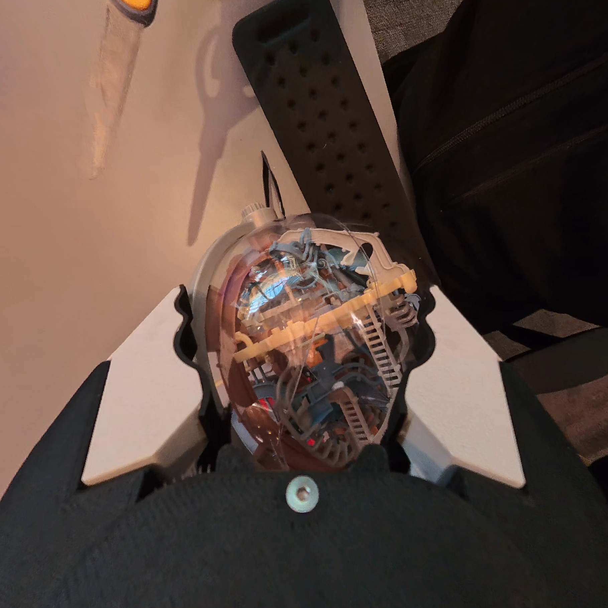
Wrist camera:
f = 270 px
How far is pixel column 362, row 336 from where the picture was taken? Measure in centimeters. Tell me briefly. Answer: Maybe 15 cm.
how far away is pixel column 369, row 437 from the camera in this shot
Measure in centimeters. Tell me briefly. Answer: Roughly 15 cm from the viewpoint.
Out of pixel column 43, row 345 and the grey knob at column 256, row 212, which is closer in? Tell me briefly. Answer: The grey knob at column 256, row 212, by the look of it.
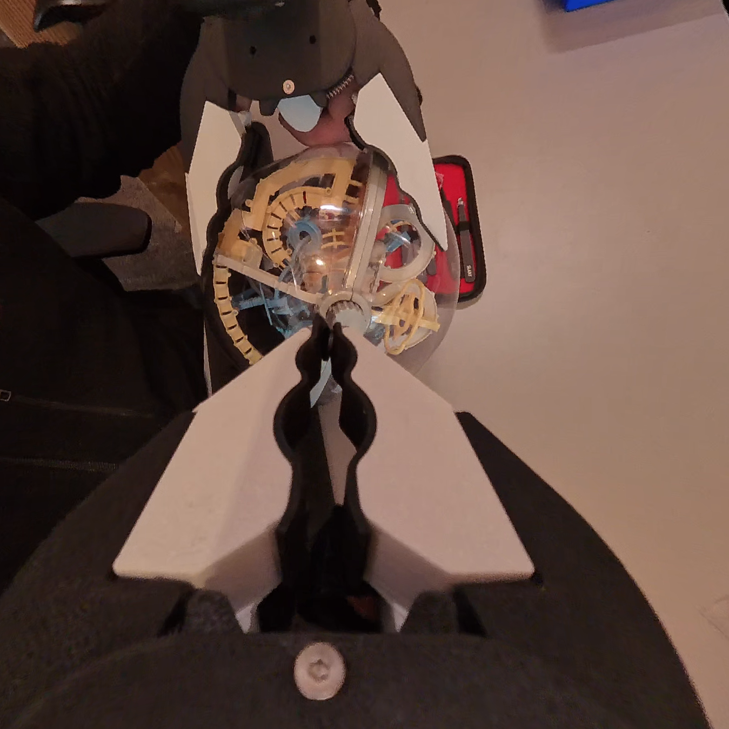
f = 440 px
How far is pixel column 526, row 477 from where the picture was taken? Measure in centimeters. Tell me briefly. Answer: Maybe 8 cm.
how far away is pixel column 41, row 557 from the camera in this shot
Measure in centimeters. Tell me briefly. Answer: Roughly 6 cm from the viewpoint.
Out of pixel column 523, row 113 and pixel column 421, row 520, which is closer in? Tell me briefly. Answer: Pixel column 421, row 520, by the look of it.
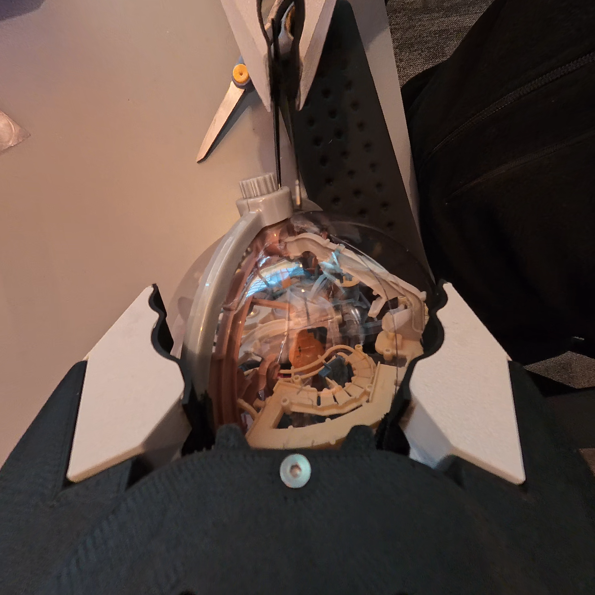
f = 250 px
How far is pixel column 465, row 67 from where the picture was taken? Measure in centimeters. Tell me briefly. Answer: Maybe 23 cm.
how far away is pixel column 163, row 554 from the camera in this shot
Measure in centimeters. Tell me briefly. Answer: Roughly 4 cm from the viewpoint.
